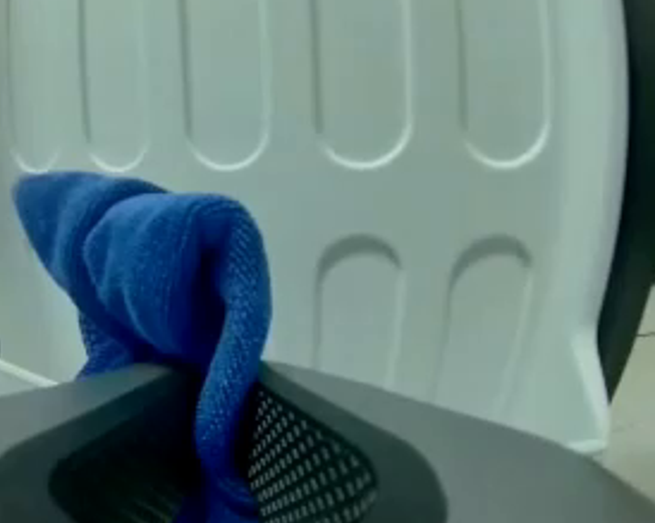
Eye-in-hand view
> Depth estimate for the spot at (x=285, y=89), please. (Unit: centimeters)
14.2 centimeters
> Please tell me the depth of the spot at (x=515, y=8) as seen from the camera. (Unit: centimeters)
12.7 centimeters
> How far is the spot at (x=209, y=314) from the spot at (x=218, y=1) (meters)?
0.134 meters
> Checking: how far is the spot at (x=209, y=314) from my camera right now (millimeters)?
92 millimeters
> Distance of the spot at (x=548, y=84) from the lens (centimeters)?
13.8 centimeters
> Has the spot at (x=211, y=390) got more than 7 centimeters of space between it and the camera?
yes
